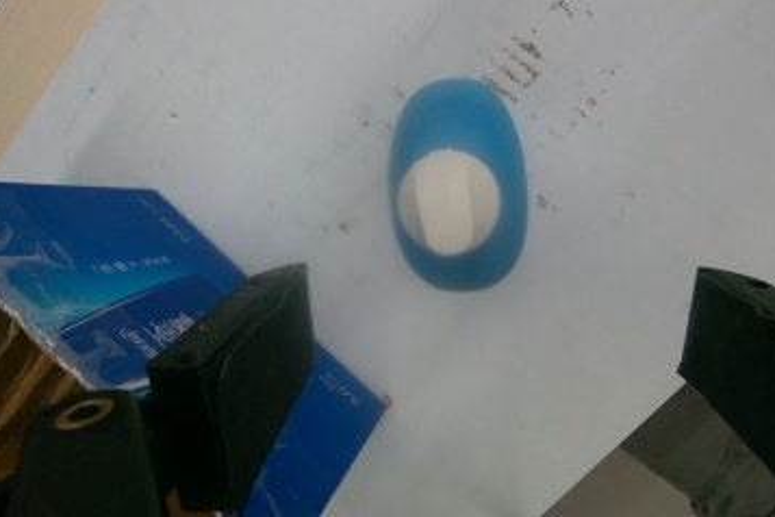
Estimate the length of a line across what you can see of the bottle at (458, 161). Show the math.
True size ≈ 8.2 cm
Opposite edges: (458, 79), (458, 289)
Apparent size = 289 - 79 = 210 px
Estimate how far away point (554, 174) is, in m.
0.328
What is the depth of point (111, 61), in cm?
35.5
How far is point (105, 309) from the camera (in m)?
0.232
